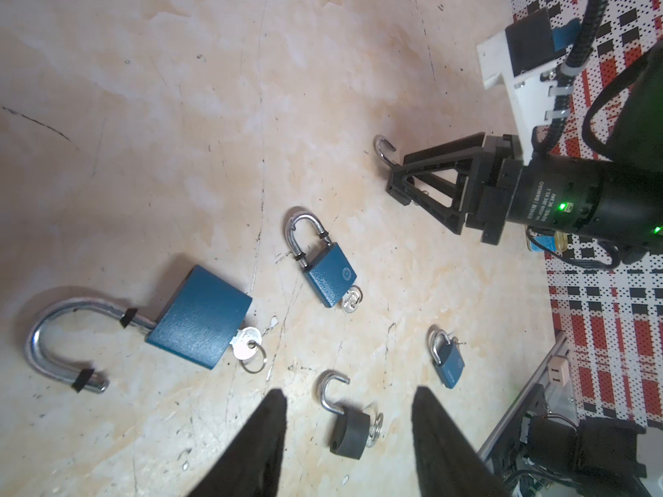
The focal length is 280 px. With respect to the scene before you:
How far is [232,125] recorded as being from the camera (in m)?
0.197

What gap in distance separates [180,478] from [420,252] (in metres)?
0.265

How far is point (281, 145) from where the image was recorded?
8.58 inches

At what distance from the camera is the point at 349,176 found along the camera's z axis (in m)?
0.257

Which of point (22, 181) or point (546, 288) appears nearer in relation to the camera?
point (22, 181)

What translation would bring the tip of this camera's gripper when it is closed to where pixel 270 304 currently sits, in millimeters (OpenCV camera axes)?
(-48, -13, 110)

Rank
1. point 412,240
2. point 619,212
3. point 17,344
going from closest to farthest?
point 17,344 < point 619,212 < point 412,240

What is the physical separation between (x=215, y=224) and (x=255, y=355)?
8.7cm

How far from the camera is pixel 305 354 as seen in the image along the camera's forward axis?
8.60 inches

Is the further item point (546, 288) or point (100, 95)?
point (546, 288)

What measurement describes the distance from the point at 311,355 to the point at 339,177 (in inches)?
5.63

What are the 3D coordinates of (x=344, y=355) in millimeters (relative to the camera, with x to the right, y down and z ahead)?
(12, 85, 240)

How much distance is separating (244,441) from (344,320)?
0.575 ft

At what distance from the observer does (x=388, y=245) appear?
28.2 cm

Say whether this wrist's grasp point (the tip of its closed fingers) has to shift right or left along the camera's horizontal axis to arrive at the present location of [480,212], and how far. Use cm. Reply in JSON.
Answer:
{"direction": "right", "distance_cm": 11.1}

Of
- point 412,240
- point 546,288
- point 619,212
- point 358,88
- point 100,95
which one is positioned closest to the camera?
point 100,95

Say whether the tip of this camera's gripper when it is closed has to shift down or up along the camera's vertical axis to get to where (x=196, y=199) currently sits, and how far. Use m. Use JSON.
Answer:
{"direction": "up", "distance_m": 0.079}

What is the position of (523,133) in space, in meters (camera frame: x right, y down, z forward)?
(0.143, -0.080, 0.197)

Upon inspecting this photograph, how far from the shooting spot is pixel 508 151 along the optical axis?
0.694 feet

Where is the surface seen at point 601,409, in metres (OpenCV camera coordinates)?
(0.604, 0.337, 0.588)

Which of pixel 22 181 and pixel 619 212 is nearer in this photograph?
pixel 22 181

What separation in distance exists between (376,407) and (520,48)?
0.289m

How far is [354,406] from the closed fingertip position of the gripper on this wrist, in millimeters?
169

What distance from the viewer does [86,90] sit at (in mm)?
154

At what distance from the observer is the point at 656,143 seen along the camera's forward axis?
156mm

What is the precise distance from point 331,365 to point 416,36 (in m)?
0.365

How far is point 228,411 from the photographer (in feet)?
0.603
